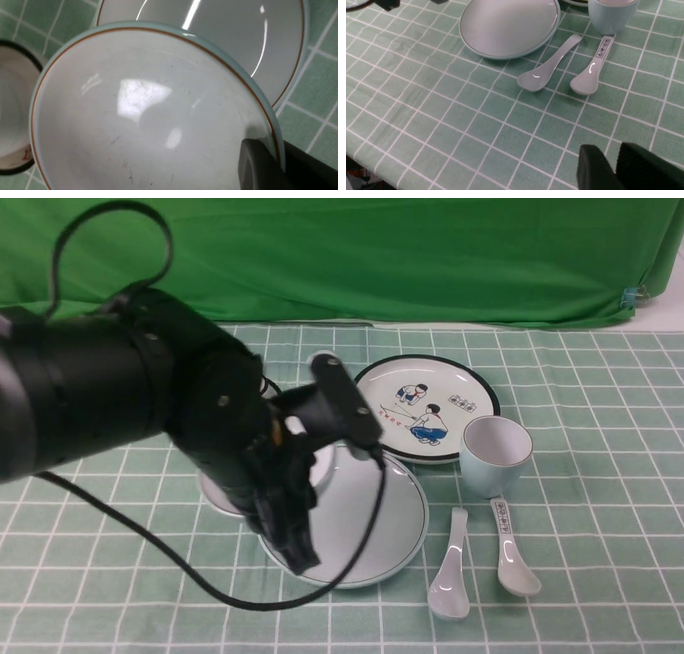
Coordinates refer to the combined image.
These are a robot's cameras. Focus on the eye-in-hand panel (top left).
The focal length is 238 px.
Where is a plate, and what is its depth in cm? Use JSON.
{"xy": [224, 34], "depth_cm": 20.0}
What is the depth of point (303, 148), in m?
0.210
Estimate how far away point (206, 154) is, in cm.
12.5
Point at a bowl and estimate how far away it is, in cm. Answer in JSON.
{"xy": [148, 110], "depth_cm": 12.6}
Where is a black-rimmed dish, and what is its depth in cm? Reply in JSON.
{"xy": [10, 105], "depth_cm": 17.6}
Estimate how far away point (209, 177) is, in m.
0.127
